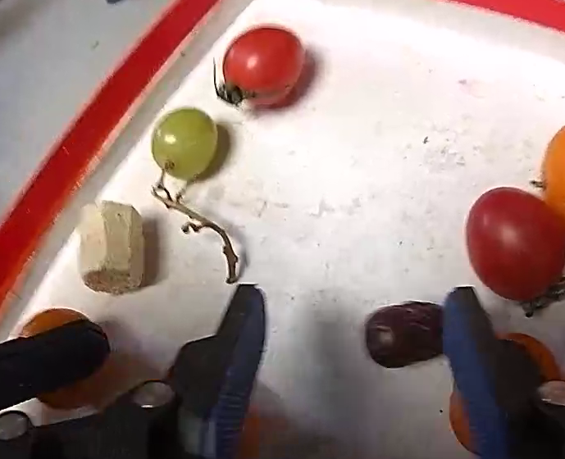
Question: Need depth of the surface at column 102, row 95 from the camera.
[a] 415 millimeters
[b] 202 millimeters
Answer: [b]

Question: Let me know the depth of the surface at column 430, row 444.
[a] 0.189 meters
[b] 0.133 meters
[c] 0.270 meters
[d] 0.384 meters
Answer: [b]

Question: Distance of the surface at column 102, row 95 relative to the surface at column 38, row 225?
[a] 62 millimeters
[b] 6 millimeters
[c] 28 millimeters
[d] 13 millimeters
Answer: [a]

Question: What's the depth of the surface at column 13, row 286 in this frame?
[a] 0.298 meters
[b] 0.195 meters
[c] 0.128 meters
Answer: [b]

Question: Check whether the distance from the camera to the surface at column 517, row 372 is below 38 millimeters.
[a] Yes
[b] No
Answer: [b]

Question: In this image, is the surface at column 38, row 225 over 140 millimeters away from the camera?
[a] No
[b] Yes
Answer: [b]

